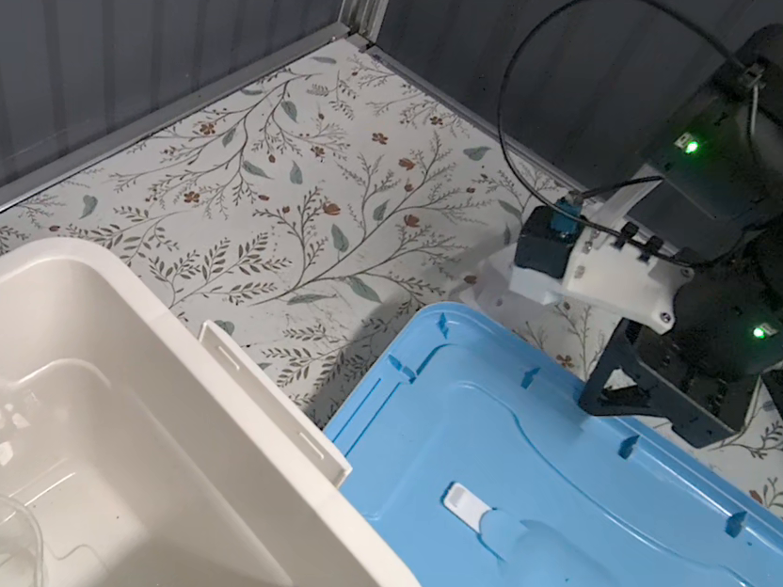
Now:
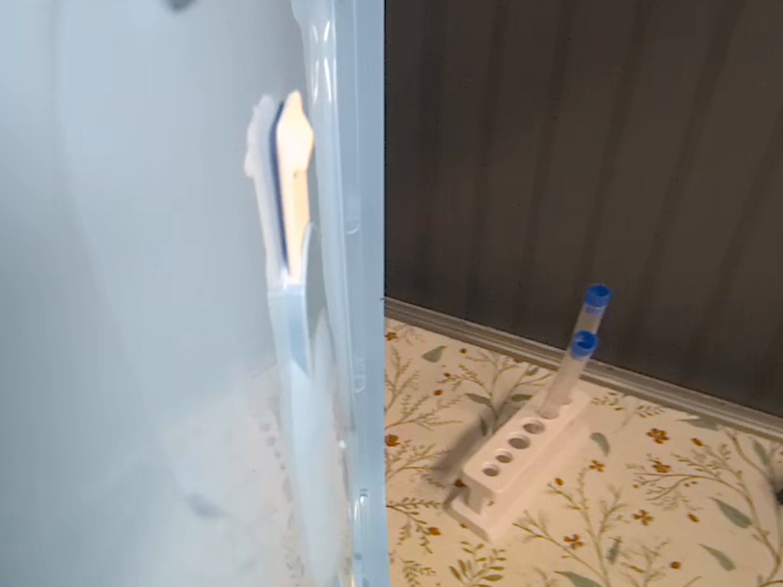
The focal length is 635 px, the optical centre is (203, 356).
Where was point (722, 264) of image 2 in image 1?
out of view
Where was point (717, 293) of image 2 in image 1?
out of view
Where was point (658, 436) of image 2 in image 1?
hidden
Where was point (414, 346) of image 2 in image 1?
[458, 138]
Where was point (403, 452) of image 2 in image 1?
[421, 234]
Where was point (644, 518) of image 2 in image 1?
hidden
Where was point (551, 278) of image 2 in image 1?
[623, 110]
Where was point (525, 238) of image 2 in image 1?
[619, 54]
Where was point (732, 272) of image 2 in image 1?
out of view
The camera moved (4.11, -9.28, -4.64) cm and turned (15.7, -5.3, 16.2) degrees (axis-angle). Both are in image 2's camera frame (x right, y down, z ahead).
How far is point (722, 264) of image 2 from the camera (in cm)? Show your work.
Match in image 1: out of view, so can't triangulate
Depth ~ 58.1 cm
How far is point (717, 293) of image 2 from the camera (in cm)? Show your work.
Match in image 1: out of view, so can't triangulate
Depth ~ 59.7 cm
